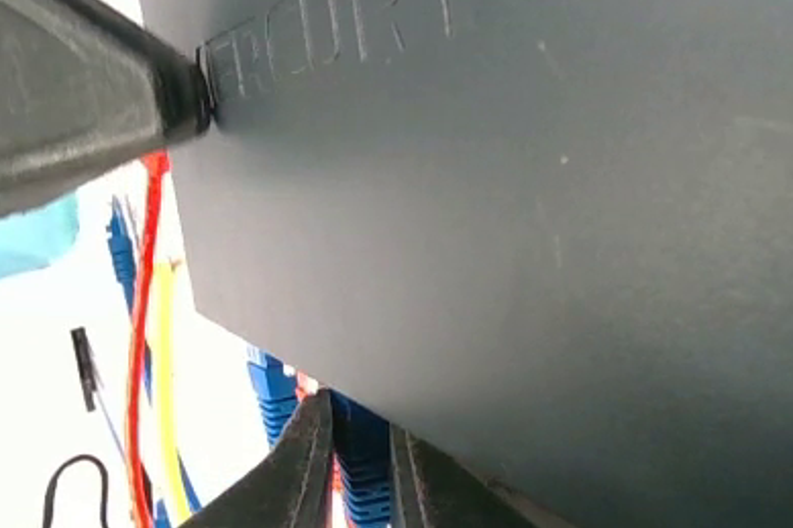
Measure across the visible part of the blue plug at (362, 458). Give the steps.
Real size ≈ 2.1 cm
Endpoints: (358, 404), (368, 524)
Apparent size = √((368 − 358)² + (524 − 404)²) = 120 px
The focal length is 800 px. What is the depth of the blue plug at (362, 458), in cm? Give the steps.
Distance = focal length × real size ÷ apparent size = 800 × 2.1 ÷ 120 = 14.0 cm
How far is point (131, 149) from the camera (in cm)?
13.7
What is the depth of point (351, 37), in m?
0.095
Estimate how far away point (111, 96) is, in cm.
13.1
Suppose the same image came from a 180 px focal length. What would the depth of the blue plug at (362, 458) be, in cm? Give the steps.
Distance = focal length × real size ÷ apparent size = 180 × 2.1 ÷ 120 = 3.1 cm
